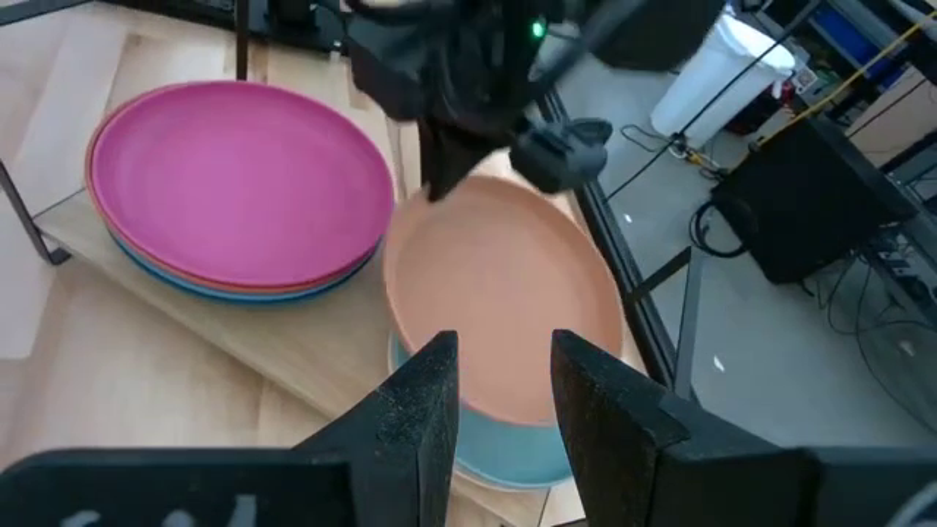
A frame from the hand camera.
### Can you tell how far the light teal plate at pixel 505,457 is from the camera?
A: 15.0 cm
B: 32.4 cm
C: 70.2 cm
B: 32.4 cm

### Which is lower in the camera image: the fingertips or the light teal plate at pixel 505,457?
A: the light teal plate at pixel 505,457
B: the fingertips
A: the light teal plate at pixel 505,457

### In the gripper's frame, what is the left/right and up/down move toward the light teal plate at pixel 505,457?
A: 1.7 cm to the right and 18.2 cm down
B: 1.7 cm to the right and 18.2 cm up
A: 1.7 cm to the right and 18.2 cm down

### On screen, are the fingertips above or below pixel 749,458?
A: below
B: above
B: above

